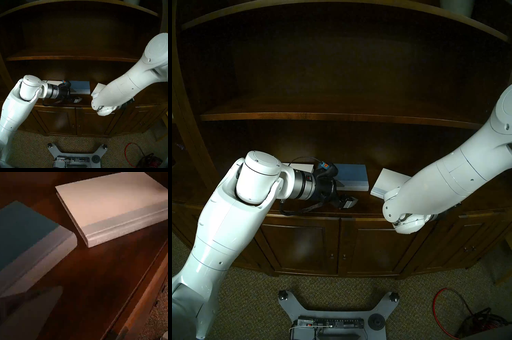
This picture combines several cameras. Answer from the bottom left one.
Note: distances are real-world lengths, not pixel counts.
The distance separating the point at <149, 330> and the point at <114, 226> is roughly 82.0 centimeters.
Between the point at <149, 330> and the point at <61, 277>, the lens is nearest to the point at <61, 277>.
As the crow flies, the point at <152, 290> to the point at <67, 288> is 13.6 centimeters.
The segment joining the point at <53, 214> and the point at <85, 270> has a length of 15.7 centimeters.
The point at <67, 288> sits 27.5 centimeters from the camera.
